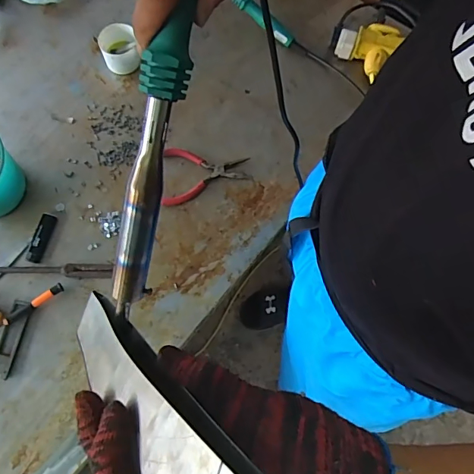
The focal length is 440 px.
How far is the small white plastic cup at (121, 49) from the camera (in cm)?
76.3
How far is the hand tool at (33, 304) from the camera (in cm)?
65.2
